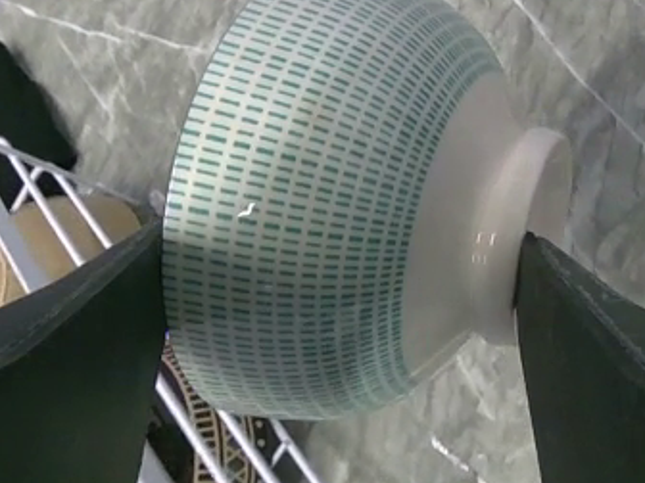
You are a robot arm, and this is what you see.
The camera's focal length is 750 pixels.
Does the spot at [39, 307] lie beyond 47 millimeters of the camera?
Yes
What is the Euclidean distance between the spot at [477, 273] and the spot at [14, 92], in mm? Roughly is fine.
462 millimeters
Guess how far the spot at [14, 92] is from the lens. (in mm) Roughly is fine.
523 millimeters
